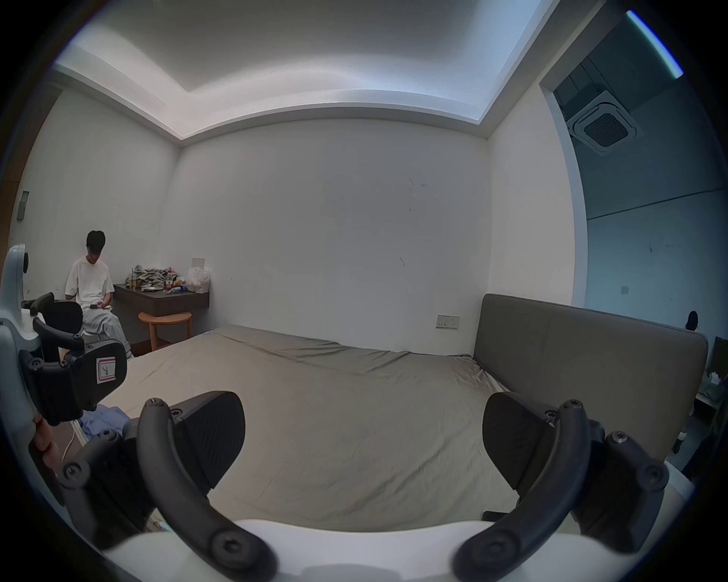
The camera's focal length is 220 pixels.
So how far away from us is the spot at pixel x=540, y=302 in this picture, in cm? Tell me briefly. The spot at pixel x=540, y=302 is at a depth of 81.2 cm.
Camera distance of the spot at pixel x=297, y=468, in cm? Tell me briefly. The spot at pixel x=297, y=468 lies at roughly 43.6 cm from the camera.
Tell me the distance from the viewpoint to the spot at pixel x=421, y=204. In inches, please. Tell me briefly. The depth of the spot at pixel x=421, y=204 is 58.3 in.
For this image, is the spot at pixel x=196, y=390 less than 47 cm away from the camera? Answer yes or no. no
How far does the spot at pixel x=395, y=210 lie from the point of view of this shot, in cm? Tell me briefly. The camera sees the spot at pixel x=395, y=210 at a depth of 149.4 cm.
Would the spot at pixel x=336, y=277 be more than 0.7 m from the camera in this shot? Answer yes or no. yes
